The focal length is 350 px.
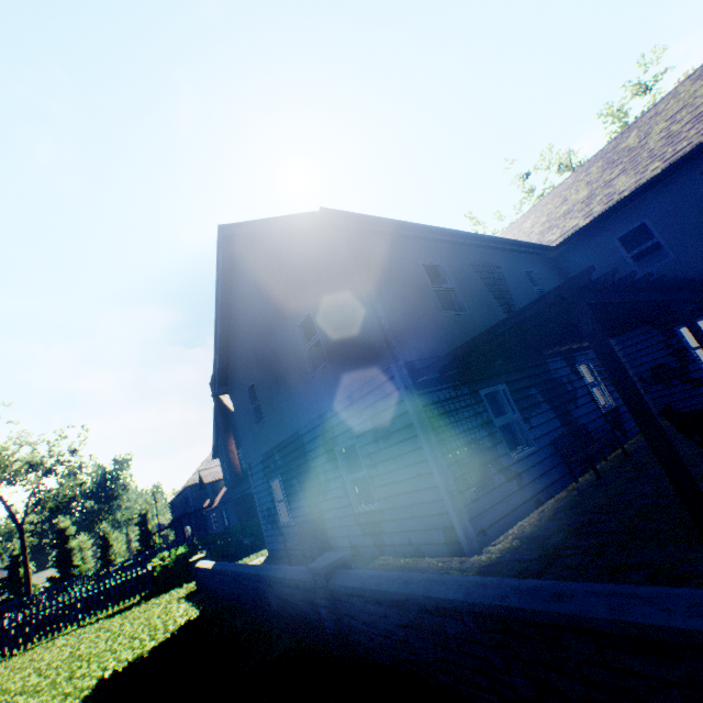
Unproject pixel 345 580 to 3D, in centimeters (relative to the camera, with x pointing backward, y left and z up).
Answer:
(-414, 7, -270)

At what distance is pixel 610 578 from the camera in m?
3.72

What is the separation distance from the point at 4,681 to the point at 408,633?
1243 cm

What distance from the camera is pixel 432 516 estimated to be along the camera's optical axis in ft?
21.0

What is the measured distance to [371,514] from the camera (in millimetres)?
7879

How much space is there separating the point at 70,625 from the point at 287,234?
724 inches

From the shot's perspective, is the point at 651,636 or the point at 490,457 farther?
the point at 490,457

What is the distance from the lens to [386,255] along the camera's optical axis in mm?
8234

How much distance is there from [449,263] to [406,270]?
1.86 meters

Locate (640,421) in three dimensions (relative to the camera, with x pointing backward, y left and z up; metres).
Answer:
(-3.98, -3.28, -0.79)

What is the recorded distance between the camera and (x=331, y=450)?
9.02m

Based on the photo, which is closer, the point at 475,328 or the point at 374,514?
the point at 374,514

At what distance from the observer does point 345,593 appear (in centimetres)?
413

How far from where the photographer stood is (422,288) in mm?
8391

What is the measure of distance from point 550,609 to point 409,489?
189 inches

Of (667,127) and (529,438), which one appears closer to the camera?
(529,438)

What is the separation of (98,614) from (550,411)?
18.3 meters

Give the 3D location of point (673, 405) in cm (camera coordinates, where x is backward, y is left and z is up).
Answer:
(-1120, -1027, -173)

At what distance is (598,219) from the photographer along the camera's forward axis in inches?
472

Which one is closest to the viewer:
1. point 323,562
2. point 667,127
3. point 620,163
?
point 323,562

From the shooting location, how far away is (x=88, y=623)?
13.5 metres

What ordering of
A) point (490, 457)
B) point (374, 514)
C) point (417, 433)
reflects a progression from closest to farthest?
point (417, 433)
point (490, 457)
point (374, 514)

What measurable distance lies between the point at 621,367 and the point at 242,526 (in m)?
17.8
